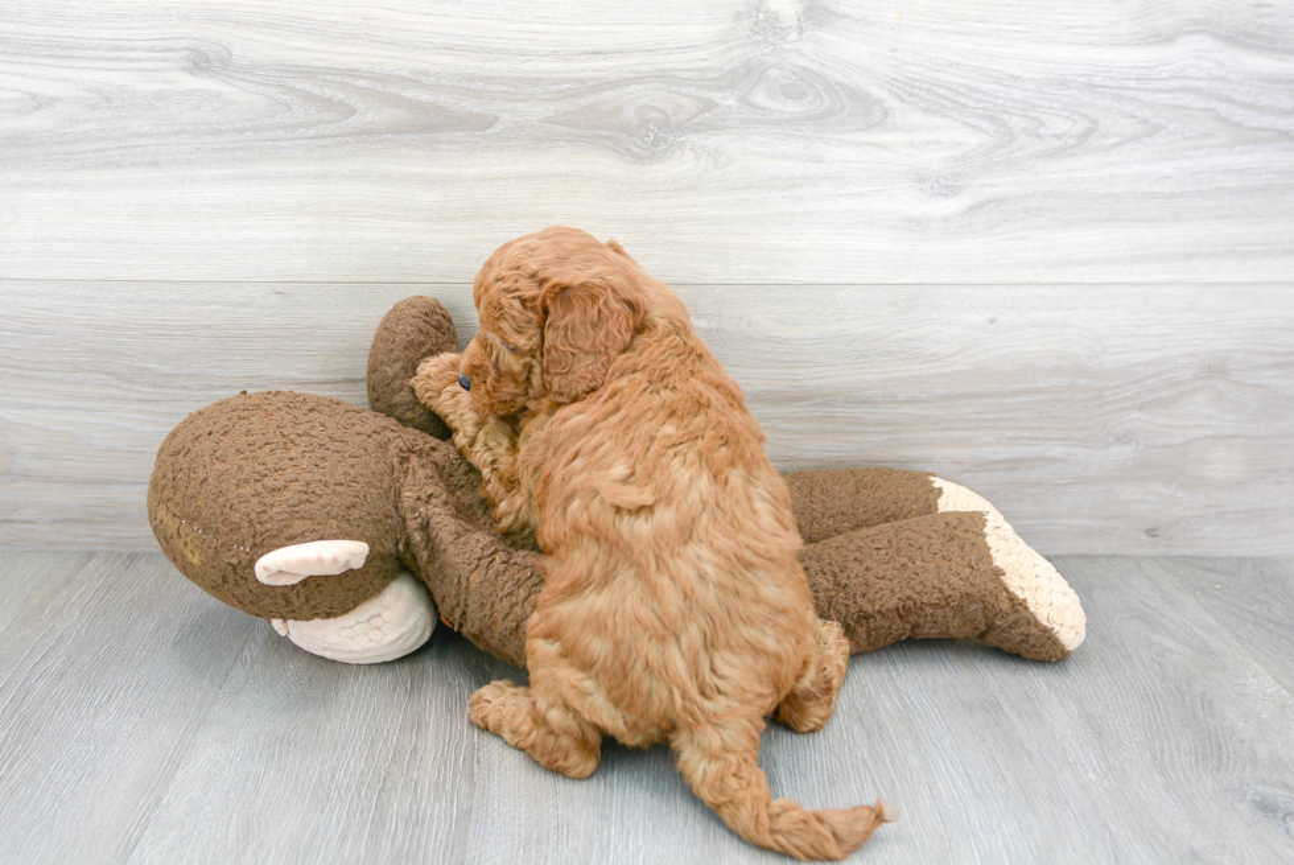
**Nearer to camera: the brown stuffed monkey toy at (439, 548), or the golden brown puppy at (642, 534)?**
the golden brown puppy

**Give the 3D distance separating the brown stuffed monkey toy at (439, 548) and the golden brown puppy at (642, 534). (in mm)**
About 150 millimetres.

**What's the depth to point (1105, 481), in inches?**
Its depth is about 30.1 inches.

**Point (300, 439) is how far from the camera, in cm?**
Around 60.1 centimetres.

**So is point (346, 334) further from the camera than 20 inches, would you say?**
yep

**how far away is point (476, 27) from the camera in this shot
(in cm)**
Roughly 64.6 centimetres from the viewpoint.

